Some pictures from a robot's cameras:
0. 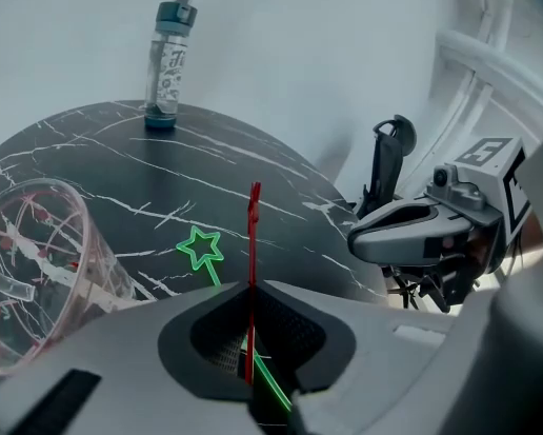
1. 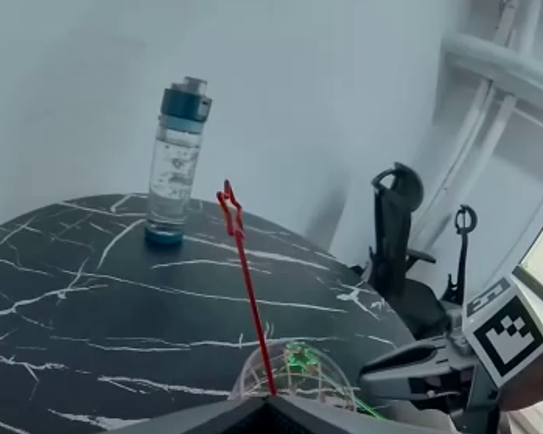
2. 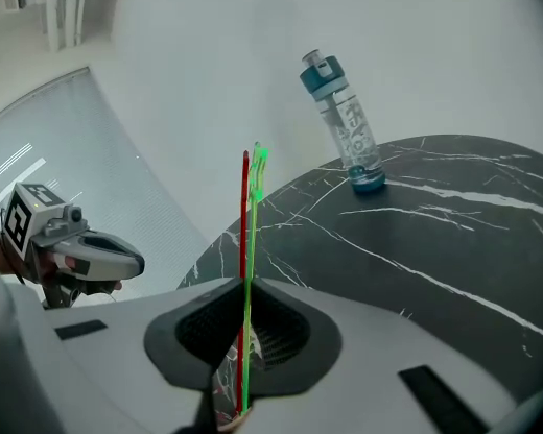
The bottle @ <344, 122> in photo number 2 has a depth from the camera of 9 inches.
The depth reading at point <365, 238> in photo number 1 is 74 inches.
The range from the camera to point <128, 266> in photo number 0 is 4 inches.
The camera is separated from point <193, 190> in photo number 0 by 7 inches.
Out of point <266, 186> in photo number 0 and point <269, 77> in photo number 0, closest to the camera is point <266, 186> in photo number 0.
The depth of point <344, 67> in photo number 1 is 37 inches.
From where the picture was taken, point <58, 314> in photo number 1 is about 8 inches away.
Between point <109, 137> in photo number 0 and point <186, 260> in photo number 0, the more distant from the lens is point <109, 137> in photo number 0.
